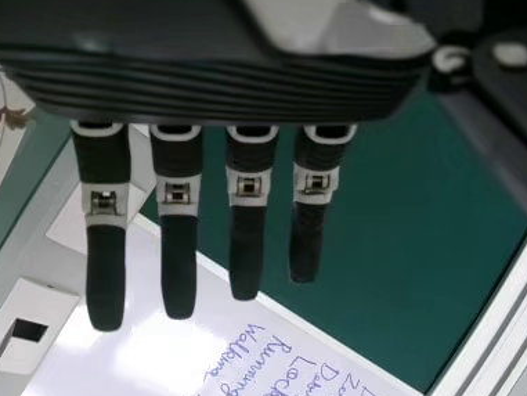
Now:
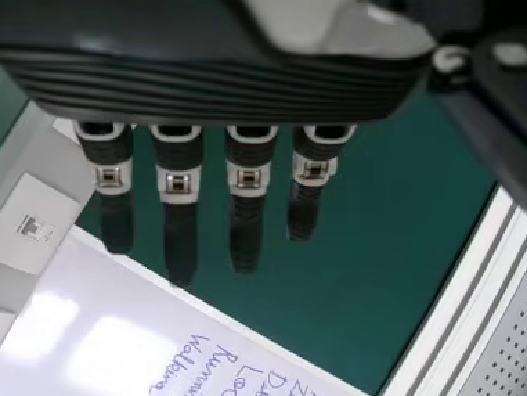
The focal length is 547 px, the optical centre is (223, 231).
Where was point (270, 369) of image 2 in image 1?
[323, 361]
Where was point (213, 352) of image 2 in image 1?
[268, 342]
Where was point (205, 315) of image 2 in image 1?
[262, 305]
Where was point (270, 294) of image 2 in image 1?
[326, 287]
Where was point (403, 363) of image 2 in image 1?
[453, 361]
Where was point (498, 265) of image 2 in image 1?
out of view
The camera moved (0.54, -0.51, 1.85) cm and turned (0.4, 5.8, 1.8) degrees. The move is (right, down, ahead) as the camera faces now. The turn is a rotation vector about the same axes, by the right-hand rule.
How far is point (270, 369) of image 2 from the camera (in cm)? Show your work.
Match in image 1: (323, 361)
Lens distortion: small
Without the rotation = (323, 361) rotated by (-0.4, -5.8, -1.8) degrees = (271, 361)
Shift in y = 361 - 369 = -8 px, too small to triangulate
Depth ≈ 68.8 cm
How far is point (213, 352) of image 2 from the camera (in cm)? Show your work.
Match in image 1: (268, 342)
Lens distortion: small
Without the rotation = (268, 342) rotated by (-0.4, -5.8, -1.8) degrees = (216, 345)
Shift in y = 345 - 352 = -7 px, too small to triangulate
Depth ≈ 66.5 cm
